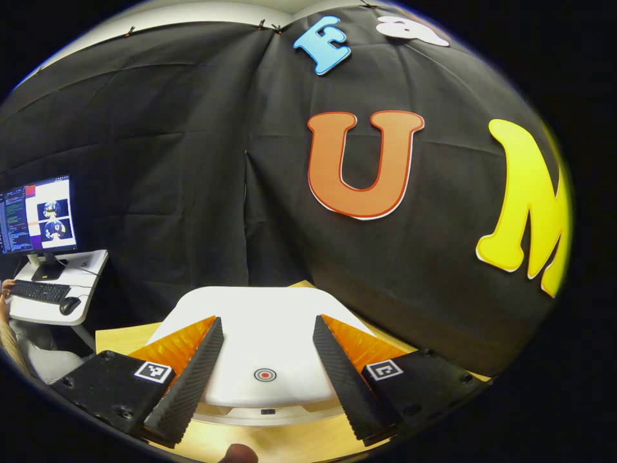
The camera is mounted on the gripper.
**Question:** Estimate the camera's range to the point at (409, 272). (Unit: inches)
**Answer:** 15.8 in

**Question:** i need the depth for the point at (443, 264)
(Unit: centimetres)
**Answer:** 34.3 cm

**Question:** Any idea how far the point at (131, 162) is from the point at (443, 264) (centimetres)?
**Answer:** 96.9 cm

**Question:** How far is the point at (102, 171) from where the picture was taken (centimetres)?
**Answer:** 43.3 cm

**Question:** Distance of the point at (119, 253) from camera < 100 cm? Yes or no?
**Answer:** yes

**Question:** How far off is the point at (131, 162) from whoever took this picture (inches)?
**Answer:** 19.2 in

